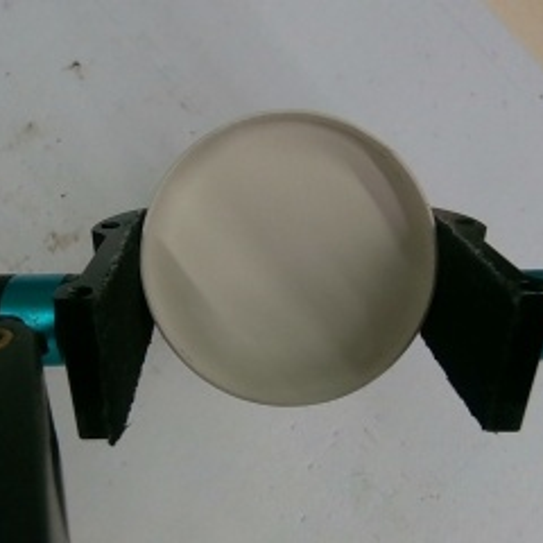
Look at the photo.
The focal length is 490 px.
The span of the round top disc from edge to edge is 58 mm.
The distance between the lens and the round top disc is 99 mm.
